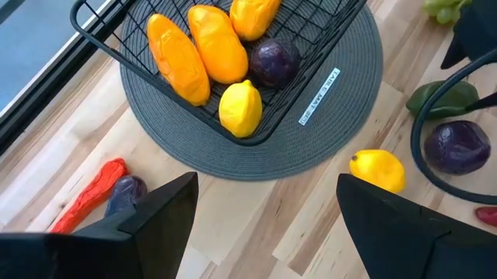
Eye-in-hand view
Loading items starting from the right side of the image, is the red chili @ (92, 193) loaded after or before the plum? after
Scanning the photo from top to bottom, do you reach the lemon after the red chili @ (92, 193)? no
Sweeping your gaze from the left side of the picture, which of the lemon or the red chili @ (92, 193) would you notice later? the lemon
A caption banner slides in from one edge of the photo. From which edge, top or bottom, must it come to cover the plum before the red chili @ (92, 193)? top
